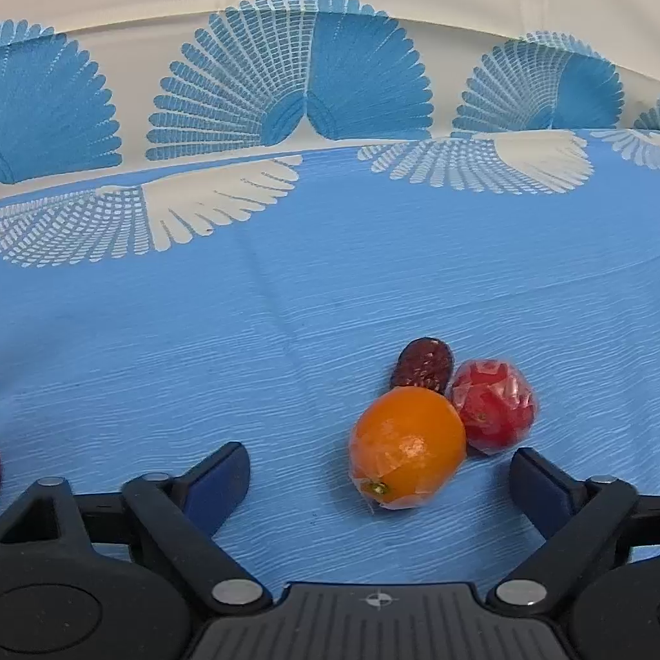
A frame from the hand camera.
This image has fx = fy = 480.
Imagine arms parked at each side of the frame. Which arm, right or left, would need to stretch less to reach the red fruit @ (494, 400)?
Right

Would the centre of the photo get closer to the red fruit @ (494, 400) if the red fruit @ (494, 400) were nudged slightly leftward?
Yes

